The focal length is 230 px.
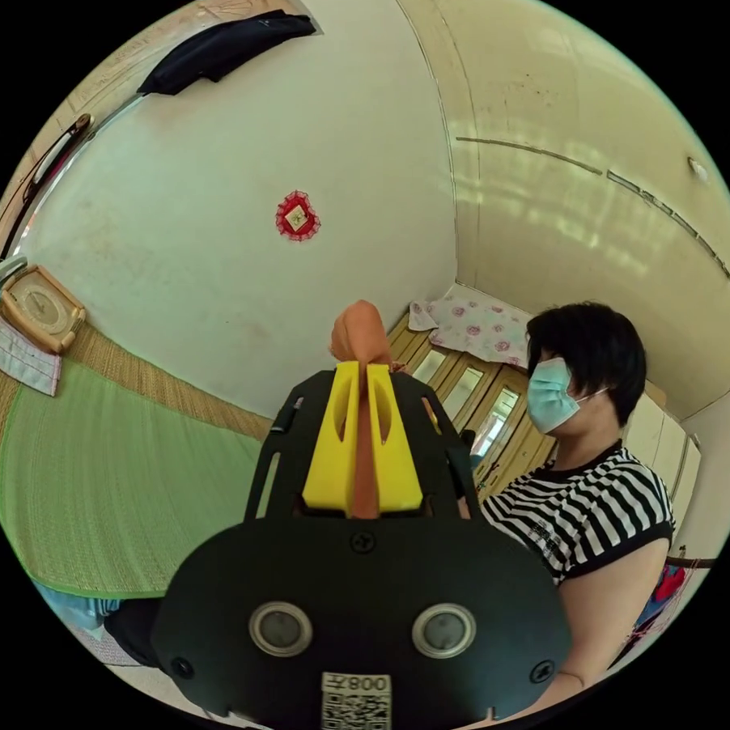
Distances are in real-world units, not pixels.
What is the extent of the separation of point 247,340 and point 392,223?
191.0 centimetres

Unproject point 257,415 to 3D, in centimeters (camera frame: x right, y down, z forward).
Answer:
(-108.7, 50.6, 212.1)

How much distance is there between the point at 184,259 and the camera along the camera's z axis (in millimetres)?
1036

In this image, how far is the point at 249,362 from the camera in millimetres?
1797

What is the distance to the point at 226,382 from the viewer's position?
67.18 inches

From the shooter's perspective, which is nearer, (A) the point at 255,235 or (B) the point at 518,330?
(A) the point at 255,235

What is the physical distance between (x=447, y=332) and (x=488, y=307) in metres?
0.805

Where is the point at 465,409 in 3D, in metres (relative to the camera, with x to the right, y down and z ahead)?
(1.237, 0.532, 2.603)

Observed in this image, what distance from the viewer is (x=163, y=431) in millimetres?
828

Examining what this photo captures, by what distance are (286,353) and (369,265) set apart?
1249mm

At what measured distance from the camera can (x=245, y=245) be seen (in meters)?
1.293

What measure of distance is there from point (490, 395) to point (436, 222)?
97.47 inches

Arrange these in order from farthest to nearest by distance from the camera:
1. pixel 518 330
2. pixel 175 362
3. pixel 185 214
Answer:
pixel 518 330, pixel 175 362, pixel 185 214

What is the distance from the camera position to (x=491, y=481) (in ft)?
7.043

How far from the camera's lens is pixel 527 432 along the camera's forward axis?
226.9 cm

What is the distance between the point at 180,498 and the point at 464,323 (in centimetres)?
337.8

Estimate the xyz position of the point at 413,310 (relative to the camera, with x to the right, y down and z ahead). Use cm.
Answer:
(73.4, -82.3, 332.3)

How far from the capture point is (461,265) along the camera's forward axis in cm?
394.0

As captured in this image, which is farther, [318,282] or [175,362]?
[318,282]

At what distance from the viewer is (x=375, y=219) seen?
2011 millimetres

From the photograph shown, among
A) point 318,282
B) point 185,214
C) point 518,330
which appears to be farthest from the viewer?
point 518,330

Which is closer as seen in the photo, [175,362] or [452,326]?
[175,362]

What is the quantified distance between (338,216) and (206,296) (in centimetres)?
123.2
